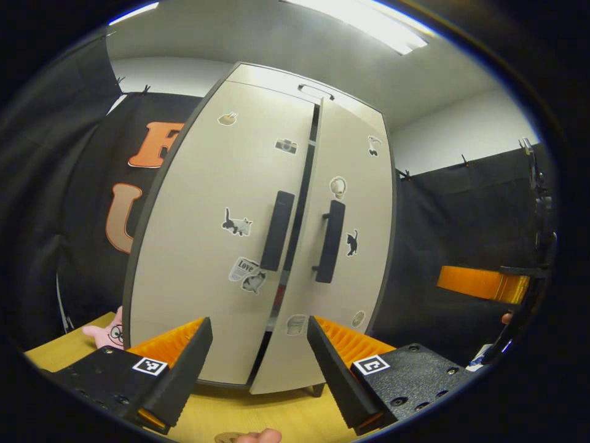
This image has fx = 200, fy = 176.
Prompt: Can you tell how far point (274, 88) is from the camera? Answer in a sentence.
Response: It's 43.8 cm away.

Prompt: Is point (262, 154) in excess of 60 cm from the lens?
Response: Nope.

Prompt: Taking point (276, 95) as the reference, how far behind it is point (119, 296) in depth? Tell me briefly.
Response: Roughly 8.6 cm farther from the camera.

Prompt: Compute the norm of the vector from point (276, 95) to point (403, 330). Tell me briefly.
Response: approx 141.5 cm

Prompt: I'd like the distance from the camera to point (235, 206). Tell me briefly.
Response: Somewhere near 34.1 cm.

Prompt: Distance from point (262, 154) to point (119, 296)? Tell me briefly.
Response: ~84.6 cm

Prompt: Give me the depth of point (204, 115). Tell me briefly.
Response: Roughly 34.3 cm.

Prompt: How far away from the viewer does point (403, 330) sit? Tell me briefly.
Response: Roughly 89.5 cm.

